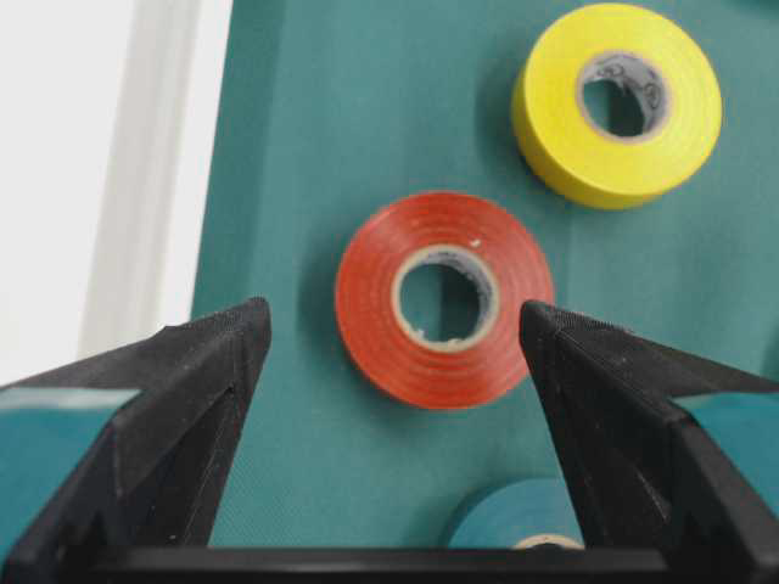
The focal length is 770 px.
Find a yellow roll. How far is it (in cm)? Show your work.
Pixel: (626, 45)
Edges: (522, 150), (706, 58)
Apparent size = √((706 - 522)² + (150 - 58)²) = 206 px
Actual size ≈ 7.6 cm
Depth = focal length · actual size / apparent size = 770 · 7.6 / 206 = 28.4 cm
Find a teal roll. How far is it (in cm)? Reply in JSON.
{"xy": [526, 514], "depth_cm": 24.8}
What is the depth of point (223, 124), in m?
0.279
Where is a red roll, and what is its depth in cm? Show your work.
Pixel: (458, 230)
Edges: (405, 400), (475, 197)
Apparent size = √((475 - 405)² + (400 - 197)²) = 215 px
Actual size ≈ 7.3 cm
Depth = focal length · actual size / apparent size = 770 · 7.3 / 215 = 26.1 cm
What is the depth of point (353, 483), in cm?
25.9
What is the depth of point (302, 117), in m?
0.283
